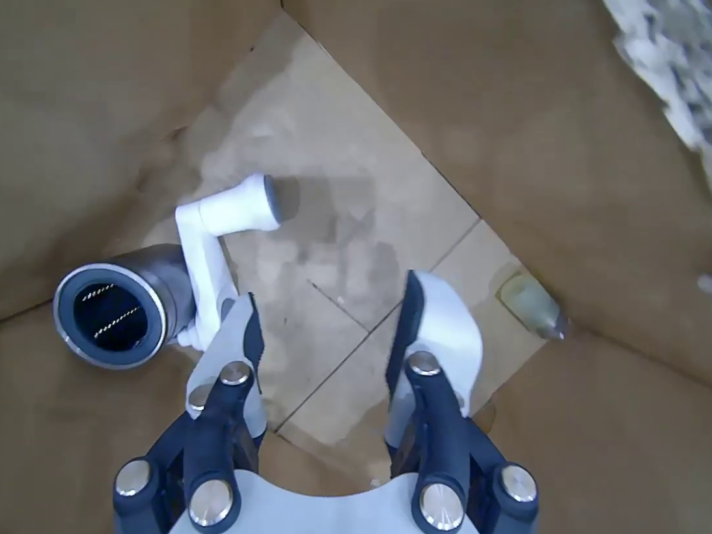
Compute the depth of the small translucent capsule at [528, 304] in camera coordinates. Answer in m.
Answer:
0.209
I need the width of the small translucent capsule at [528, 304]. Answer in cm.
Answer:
2.8
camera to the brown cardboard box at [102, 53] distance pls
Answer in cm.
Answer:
10.2
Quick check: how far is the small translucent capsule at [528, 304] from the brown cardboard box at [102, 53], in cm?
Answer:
25.5
